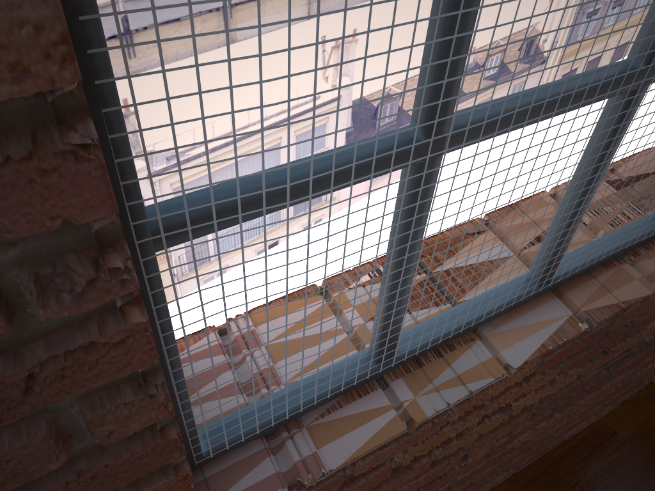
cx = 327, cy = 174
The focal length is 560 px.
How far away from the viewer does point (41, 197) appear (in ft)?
0.85

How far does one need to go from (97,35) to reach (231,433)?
565 mm

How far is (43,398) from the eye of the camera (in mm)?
348

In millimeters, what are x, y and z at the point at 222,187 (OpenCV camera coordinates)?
(-85, 10, 457)

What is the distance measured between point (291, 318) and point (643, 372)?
1.03 meters

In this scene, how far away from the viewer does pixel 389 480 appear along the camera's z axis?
2.87ft

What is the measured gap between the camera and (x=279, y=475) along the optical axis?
70 cm

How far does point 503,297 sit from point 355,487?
35cm

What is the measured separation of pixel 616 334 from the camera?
100cm

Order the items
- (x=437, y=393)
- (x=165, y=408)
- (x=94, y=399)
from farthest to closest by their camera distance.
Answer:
(x=437, y=393), (x=165, y=408), (x=94, y=399)

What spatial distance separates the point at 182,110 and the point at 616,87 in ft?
14.3

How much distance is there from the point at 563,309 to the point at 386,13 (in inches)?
199

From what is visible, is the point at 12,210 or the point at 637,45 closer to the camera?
the point at 12,210

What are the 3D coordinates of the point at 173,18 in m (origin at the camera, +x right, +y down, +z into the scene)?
(-1.14, -1.16, 4.16)

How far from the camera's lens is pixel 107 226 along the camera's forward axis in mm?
305

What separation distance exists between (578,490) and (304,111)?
15.1 feet

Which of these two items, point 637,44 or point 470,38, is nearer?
point 470,38

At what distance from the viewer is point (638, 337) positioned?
1.10 metres

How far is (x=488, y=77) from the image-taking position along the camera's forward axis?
765 centimetres

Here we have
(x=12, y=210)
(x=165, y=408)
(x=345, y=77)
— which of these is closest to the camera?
(x=12, y=210)

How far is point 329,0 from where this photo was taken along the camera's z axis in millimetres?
5036

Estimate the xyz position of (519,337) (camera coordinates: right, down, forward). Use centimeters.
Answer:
(29, 25, 86)
